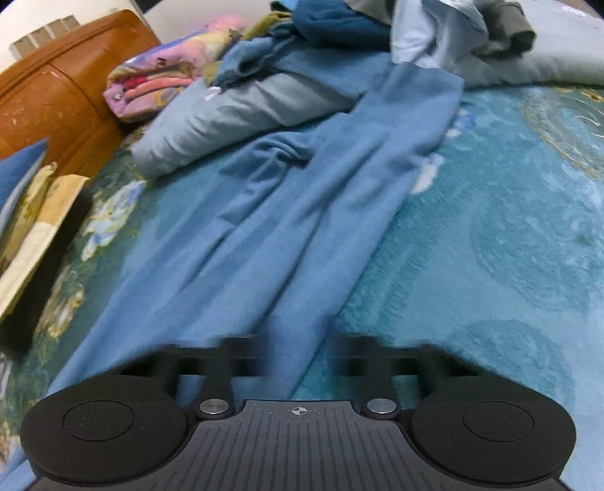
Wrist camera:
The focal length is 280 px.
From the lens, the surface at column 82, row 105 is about 67 centimeters away.
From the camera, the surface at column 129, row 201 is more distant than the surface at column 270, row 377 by 29 centimeters.
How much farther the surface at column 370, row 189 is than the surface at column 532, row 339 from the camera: 11 centimeters.
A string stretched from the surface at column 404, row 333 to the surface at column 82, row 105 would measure 114 centimeters.
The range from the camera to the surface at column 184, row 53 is 68 centimeters.
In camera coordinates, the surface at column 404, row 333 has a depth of 15 centimeters.
